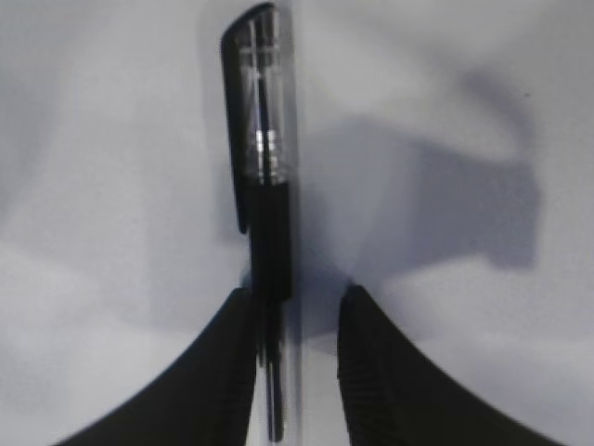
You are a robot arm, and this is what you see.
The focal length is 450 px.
Along its own axes, the gripper should go toward the pen at 270,214 by 6 mm left and 27 mm up.
The pen at 270,214 sits 106 mm from the camera.
